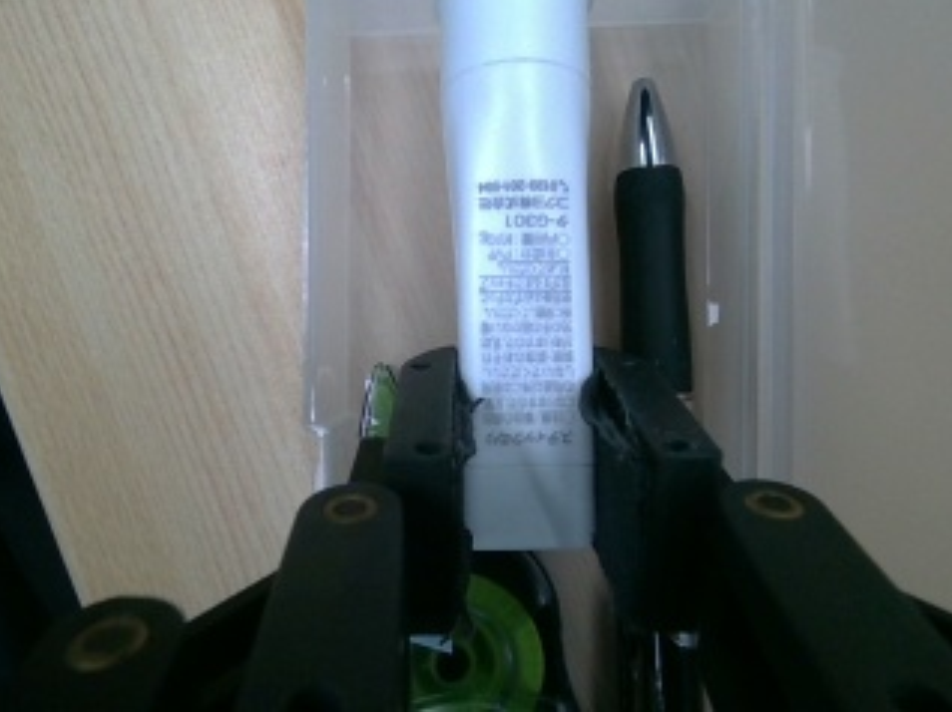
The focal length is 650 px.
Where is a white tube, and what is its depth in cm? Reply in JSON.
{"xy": [516, 61], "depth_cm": 8.6}
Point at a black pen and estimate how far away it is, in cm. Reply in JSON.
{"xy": [651, 180], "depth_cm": 11.0}
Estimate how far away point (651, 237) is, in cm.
10.9
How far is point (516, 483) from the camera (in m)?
0.088
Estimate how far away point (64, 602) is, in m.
0.163
